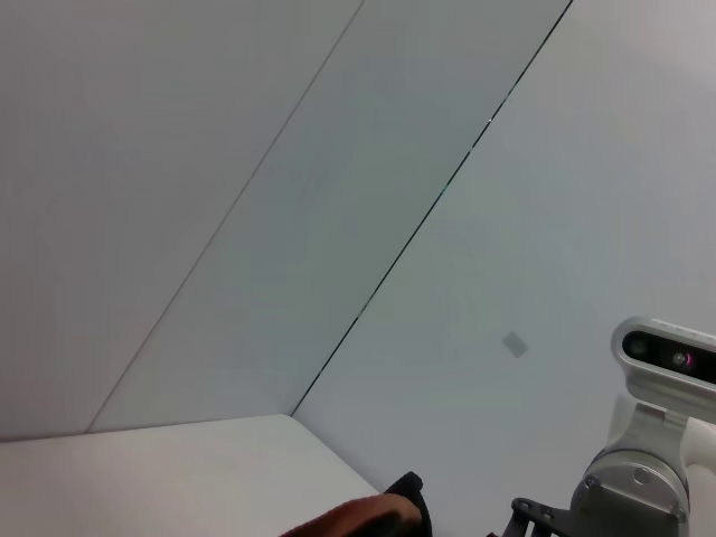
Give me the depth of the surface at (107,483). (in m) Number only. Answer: 0.551
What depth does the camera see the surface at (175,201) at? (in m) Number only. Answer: 0.526
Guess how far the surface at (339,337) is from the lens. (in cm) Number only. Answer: 94.2
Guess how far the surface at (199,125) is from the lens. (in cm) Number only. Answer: 50.2
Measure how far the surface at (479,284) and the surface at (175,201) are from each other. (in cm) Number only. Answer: 48.4
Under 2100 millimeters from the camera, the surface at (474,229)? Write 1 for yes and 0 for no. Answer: 1
